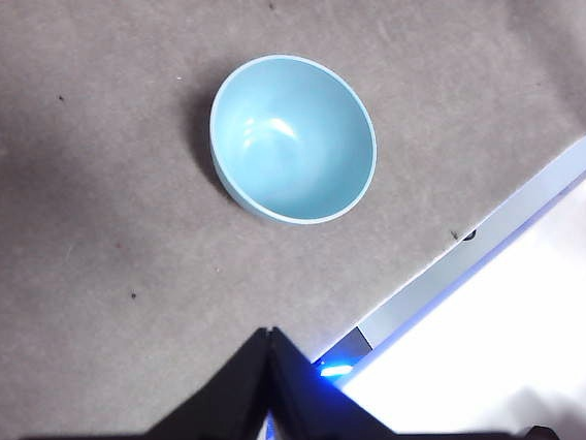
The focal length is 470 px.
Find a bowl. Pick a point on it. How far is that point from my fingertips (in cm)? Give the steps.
Where the fingertips would meet: pixel (271, 361), depth: about 12.3 cm
Bowl: pixel (293, 144), depth: about 36.7 cm
Forward = object depth - fingertip depth = 36.7 - 12.3 = 24.4 cm
Right of the fingertips: about 1.9 cm
Down from the fingertips: about -11.2 cm
Straight-line distance = sqrt(forward^2 + right^2 + down^2) = sqrt(24.4^2 + 1.9^2 + (-11.2)^2) = 26.9 cm
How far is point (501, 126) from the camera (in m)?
0.452
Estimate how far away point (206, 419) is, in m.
0.083
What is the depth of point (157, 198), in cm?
33.5
